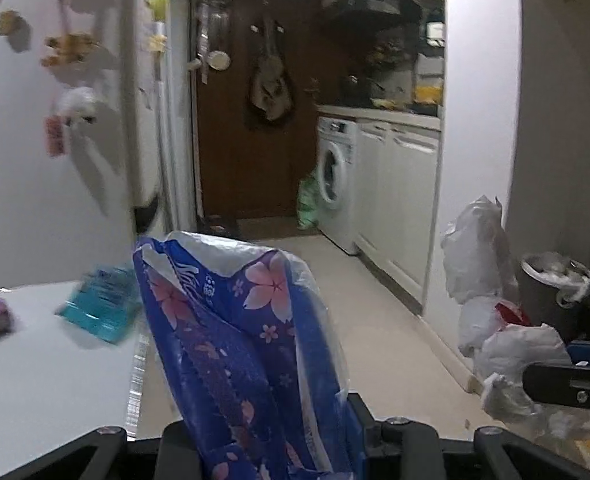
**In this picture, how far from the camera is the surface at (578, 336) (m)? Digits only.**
1.173

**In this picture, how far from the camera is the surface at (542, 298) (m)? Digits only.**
1.152

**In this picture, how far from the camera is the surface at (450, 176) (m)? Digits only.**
1.531

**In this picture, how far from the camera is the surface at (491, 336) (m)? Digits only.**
0.186

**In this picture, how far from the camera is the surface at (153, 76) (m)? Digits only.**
1.286

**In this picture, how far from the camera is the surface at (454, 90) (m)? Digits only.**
1.434

